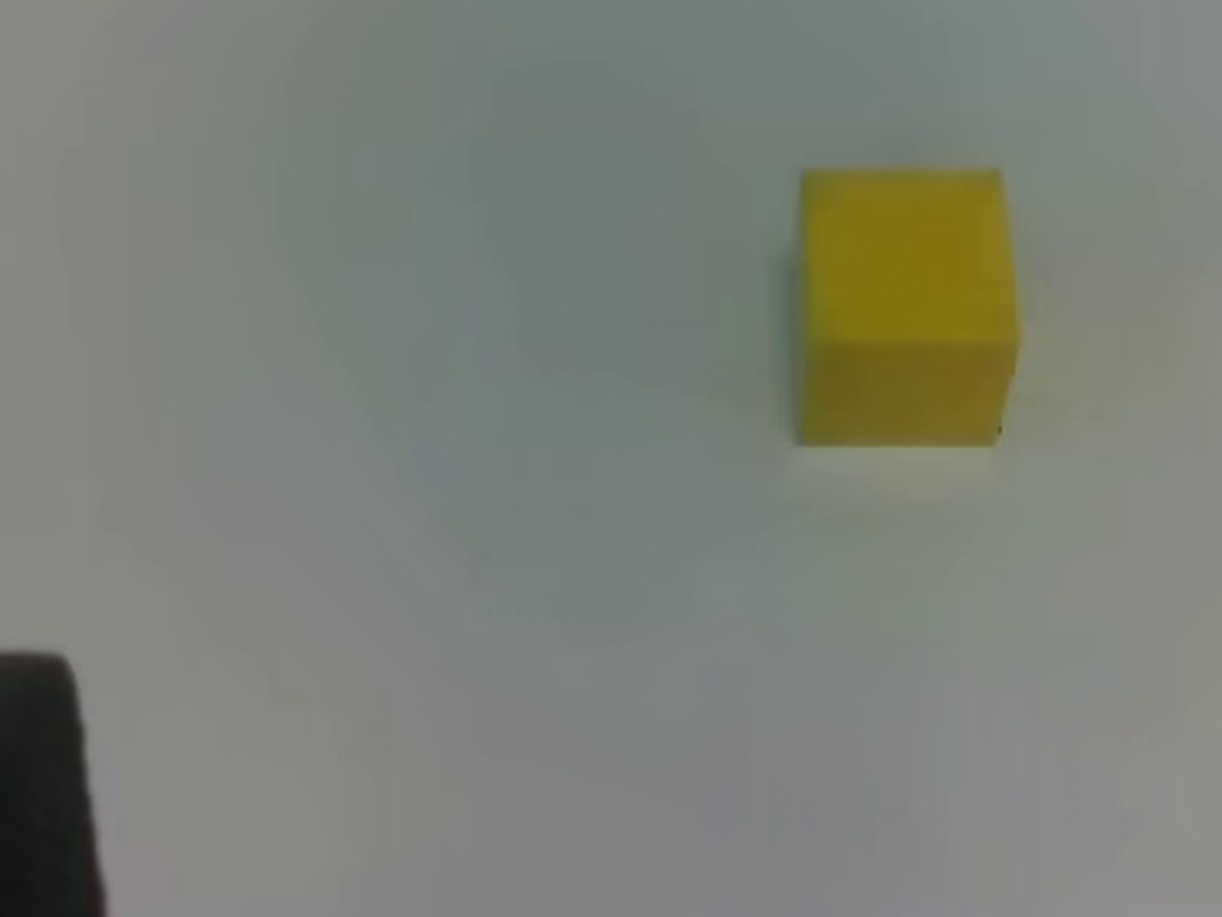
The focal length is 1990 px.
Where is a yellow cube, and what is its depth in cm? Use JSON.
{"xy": [905, 297], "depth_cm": 36.3}
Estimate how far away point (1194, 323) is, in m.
0.410
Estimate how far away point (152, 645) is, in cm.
36.7
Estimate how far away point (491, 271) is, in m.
0.415
